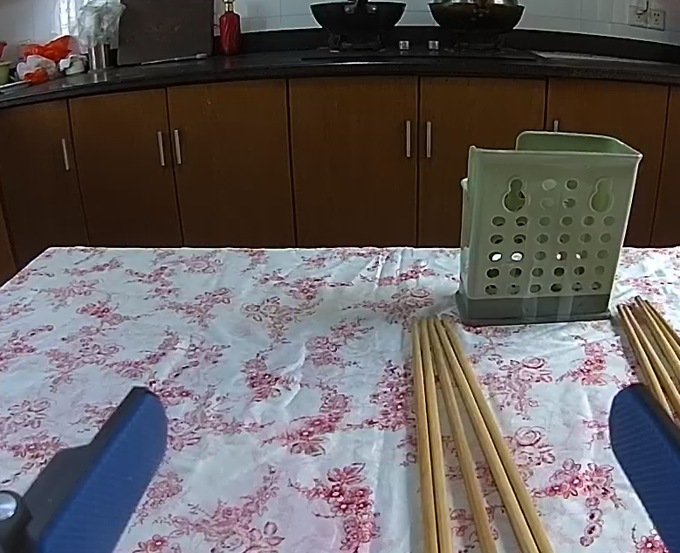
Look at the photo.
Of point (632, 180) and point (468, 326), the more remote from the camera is point (468, 326).
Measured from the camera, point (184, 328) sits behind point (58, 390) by 78 mm.
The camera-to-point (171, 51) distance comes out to 1910 mm.
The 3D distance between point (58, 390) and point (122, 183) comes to 1440 mm.
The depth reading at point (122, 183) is 1639 mm.
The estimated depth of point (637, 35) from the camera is 1776 mm.
